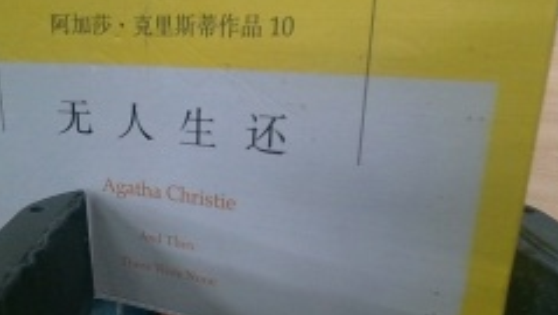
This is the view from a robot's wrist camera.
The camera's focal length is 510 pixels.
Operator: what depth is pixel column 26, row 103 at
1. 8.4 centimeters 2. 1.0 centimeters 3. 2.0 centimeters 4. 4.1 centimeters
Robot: 1. 8.4 centimeters
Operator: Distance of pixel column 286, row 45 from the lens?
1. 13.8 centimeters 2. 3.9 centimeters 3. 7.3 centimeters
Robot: 3. 7.3 centimeters
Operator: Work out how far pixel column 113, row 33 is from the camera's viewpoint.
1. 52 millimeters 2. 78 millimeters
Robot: 2. 78 millimeters
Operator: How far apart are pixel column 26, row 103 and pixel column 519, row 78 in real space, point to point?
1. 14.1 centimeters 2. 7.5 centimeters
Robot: 2. 7.5 centimeters
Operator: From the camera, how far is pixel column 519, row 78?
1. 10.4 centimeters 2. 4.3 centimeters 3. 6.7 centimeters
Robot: 3. 6.7 centimeters
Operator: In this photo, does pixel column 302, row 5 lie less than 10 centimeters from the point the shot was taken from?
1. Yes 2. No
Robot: 1. Yes
